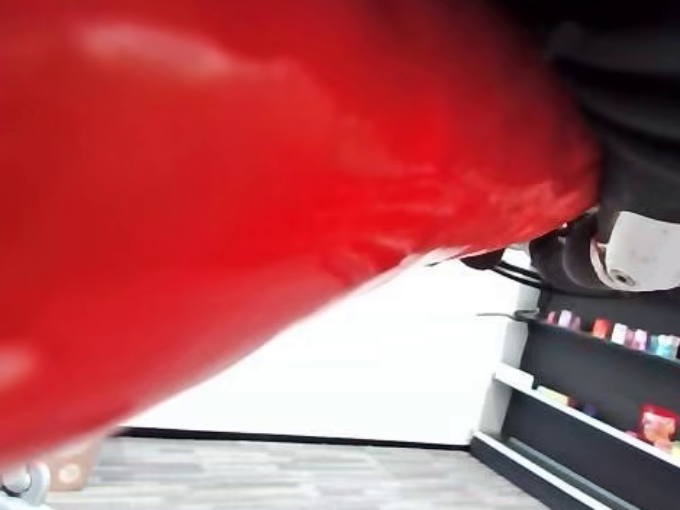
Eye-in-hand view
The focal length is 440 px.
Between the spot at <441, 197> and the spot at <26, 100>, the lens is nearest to the spot at <26, 100>.
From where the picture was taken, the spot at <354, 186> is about 5 centimeters away.
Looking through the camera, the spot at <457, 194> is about 6 centimeters away.
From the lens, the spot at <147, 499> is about 168 centimeters away.
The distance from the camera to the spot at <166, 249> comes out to 4 centimeters.
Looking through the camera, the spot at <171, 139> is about 4 centimeters away.
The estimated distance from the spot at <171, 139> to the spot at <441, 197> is 4 centimeters.
